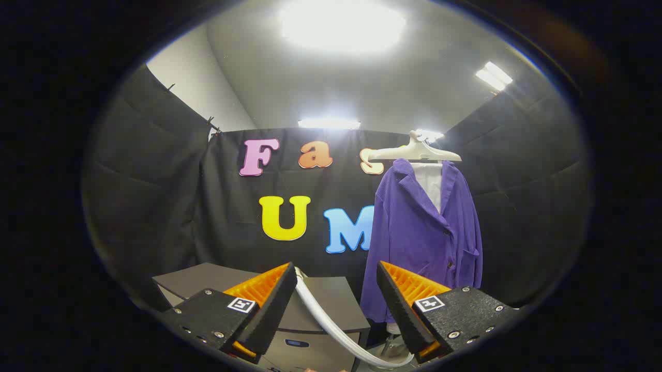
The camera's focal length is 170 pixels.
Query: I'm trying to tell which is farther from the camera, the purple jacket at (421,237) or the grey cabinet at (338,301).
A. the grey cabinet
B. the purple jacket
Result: B.
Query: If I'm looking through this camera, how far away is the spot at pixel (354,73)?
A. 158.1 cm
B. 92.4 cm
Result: A.
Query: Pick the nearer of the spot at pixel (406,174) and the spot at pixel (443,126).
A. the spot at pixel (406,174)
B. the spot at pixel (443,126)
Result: A.
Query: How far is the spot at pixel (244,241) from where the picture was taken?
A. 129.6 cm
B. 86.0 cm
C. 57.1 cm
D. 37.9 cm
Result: B.
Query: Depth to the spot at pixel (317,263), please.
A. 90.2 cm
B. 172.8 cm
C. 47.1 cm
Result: A.
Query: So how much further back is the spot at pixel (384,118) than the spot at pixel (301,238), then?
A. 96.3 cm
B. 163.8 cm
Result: B.
